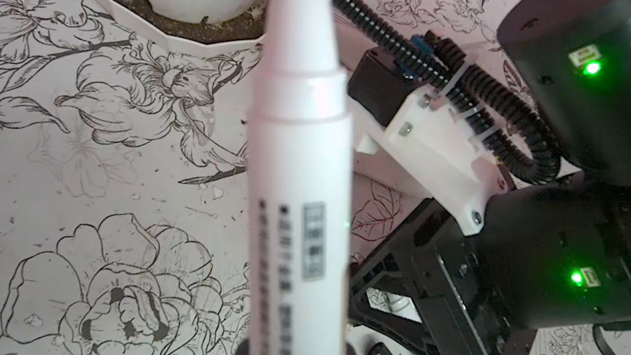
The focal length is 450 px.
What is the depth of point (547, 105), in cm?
16.1
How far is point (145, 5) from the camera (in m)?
0.295
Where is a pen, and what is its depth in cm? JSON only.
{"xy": [299, 118], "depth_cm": 5.3}
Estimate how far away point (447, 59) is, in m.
0.205
